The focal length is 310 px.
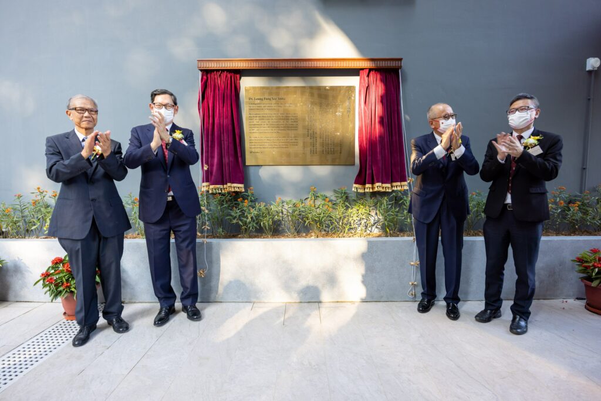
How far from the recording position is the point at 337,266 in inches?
108

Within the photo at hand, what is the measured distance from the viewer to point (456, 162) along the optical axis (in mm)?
2322

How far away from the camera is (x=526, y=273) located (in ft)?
7.22

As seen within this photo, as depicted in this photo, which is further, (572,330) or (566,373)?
(572,330)

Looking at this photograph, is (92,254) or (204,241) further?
(204,241)

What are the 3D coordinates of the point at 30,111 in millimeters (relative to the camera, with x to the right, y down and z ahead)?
(-2898, -952, 3357)

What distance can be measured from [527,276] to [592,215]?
1.54 meters

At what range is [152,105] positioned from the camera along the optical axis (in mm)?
2244

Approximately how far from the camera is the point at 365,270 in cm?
275

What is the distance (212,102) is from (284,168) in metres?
0.98

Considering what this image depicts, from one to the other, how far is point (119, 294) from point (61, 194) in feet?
2.66

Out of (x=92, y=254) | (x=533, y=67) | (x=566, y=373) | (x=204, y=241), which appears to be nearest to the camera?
(x=566, y=373)

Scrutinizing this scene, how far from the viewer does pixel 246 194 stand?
10.8 ft

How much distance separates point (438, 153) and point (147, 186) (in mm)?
2124

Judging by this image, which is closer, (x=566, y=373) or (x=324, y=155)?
(x=566, y=373)

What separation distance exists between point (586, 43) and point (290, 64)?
310 cm

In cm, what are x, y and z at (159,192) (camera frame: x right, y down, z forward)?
(-104, -6, 230)

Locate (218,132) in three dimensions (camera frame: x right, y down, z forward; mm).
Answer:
(-820, -676, 3129)

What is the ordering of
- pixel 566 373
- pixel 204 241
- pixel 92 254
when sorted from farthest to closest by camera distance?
pixel 204 241
pixel 92 254
pixel 566 373

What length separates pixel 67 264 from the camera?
2566 mm

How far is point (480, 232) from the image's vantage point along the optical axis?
3.10m

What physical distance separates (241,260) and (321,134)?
151cm

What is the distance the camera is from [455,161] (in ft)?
7.65
